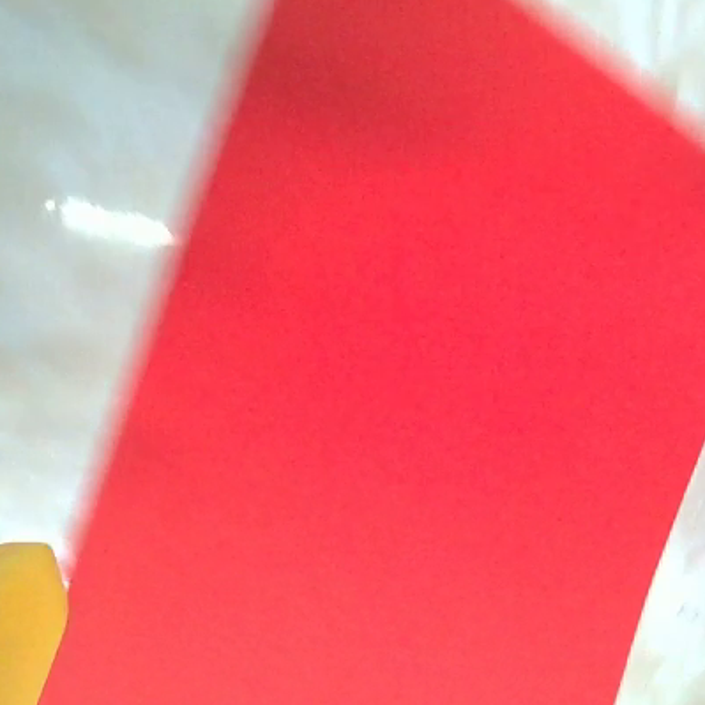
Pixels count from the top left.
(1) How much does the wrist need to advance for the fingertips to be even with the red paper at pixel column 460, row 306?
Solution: About 8.8 centimeters along the axis.
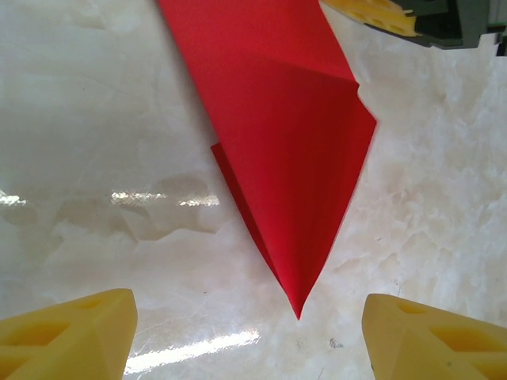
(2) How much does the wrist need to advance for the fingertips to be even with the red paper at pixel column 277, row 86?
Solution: About 9.5 centimeters along the axis.
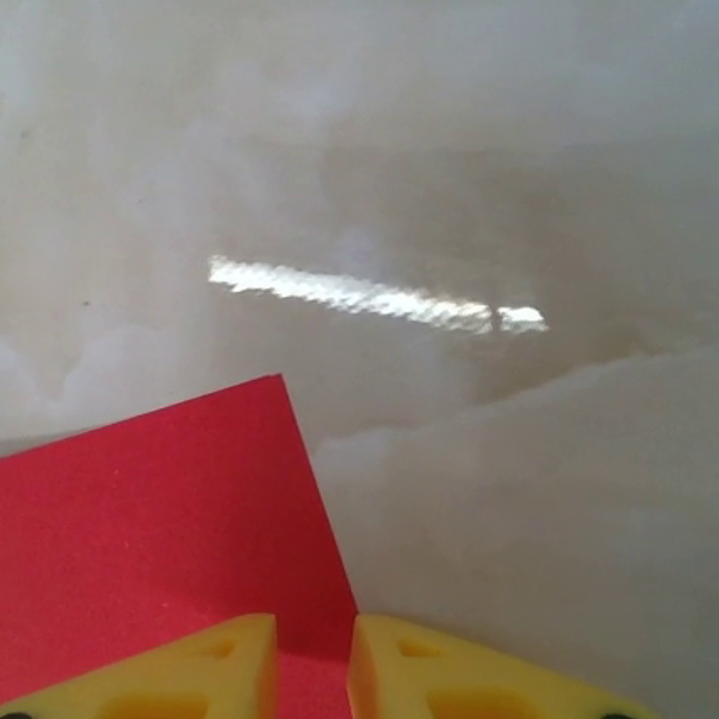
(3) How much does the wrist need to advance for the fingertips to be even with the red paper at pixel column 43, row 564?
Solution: About 2.0 centimeters along the axis.
